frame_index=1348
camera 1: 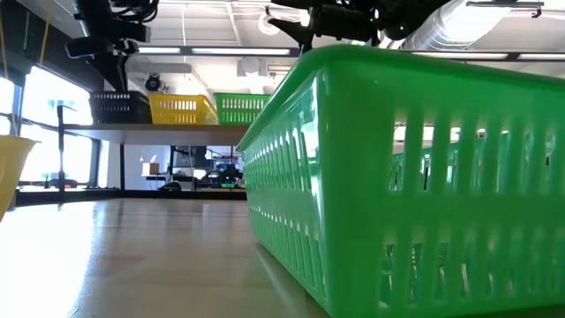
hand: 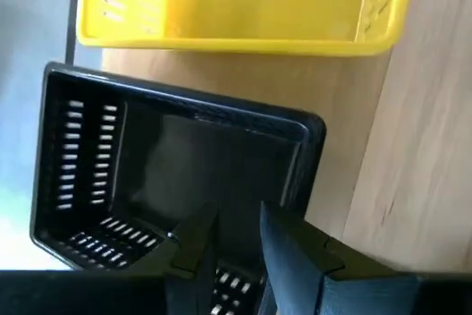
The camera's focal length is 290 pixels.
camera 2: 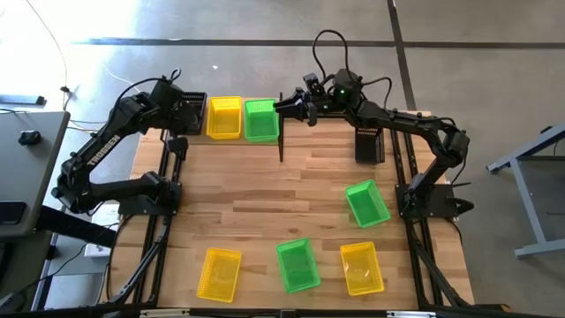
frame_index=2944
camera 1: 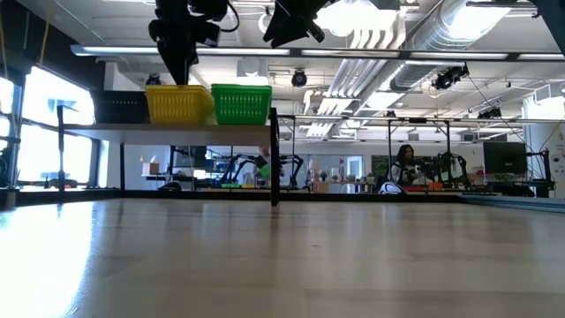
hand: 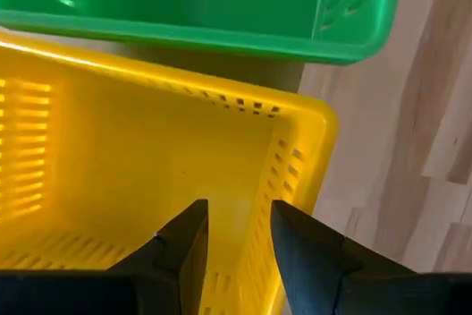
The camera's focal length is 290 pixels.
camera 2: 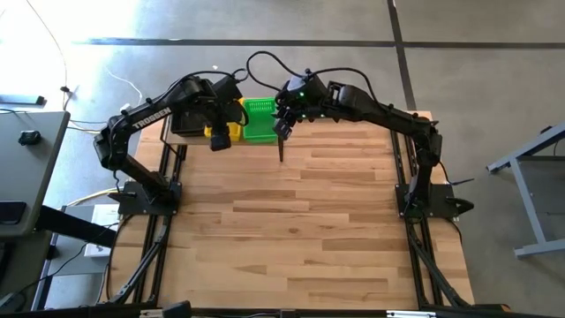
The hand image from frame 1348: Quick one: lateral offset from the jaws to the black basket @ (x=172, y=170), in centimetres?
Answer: 4.5 centimetres to the left
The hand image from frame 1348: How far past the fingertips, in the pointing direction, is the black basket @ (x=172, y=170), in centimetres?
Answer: approximately 10.7 centimetres
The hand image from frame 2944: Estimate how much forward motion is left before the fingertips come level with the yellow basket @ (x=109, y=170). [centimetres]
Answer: approximately 11.7 centimetres
